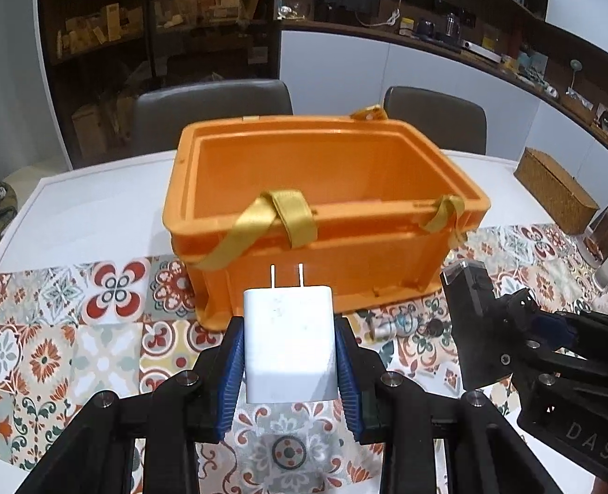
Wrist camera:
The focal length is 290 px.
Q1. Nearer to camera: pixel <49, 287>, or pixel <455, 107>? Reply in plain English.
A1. It's pixel <49, 287>.

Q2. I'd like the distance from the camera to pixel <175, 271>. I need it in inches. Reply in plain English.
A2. Looks like 12.8 in.

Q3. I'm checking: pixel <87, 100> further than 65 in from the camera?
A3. No.

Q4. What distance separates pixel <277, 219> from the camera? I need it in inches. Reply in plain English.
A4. Somewhere near 7.4 in.

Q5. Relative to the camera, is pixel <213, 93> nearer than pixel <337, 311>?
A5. No.

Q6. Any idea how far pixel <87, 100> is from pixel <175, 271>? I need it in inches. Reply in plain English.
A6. roughly 44.6 in

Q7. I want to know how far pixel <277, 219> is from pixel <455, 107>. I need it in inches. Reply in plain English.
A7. Approximately 28.5 in.

